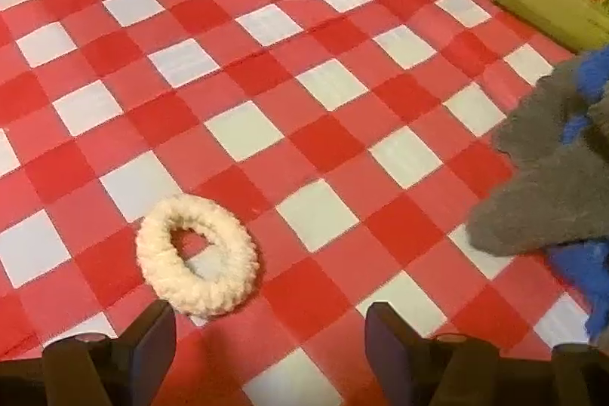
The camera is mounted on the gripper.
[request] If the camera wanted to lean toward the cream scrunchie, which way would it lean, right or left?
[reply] left
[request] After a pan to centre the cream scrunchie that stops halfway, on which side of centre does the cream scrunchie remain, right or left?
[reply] left
